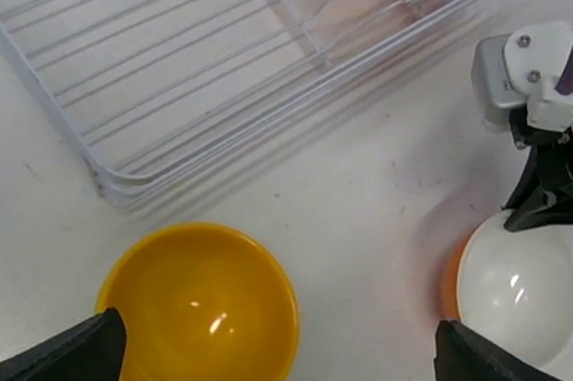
how far forward along the gripper's pointing direction is the yellow-orange bowl at <201, 325> relative to the finger tips
Use inches. Leave out the unit.
Answer:
4.4
Would the gripper still be short of the white-inside bowl at <521, 291> after advancing 9.3 inches in the direction it points?
Answer:
no
Must the jaws be moved left so they line up with the white-inside bowl at <521, 291>?
Answer:
no
Is the yellow-orange bowl at <201, 325> on the left or right of the gripper as seen in the photo?
Answer:
left
